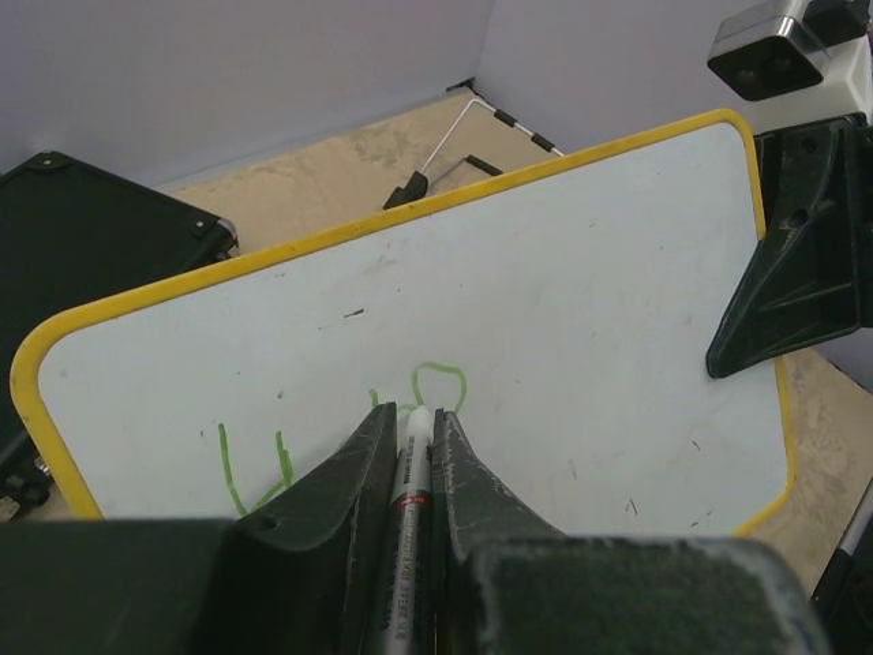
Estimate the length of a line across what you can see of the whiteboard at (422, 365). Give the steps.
Actual size ≈ 25.7 cm
Edge pixels: (48, 414), (715, 328)
Size in pixels = √((715 − 48)² + (414 − 328)²) = 673 px
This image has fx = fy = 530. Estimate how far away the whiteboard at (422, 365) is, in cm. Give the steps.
Distance = focal length × actual size ÷ size in pixels = 530 × 25.7 ÷ 673 = 20.2 cm
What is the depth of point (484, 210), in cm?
19.3
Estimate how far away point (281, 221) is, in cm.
58.1
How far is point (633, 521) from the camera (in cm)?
23.7
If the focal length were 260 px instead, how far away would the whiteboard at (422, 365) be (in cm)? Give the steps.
Distance = focal length × actual size ÷ size in pixels = 260 × 25.7 ÷ 673 = 9.9 cm
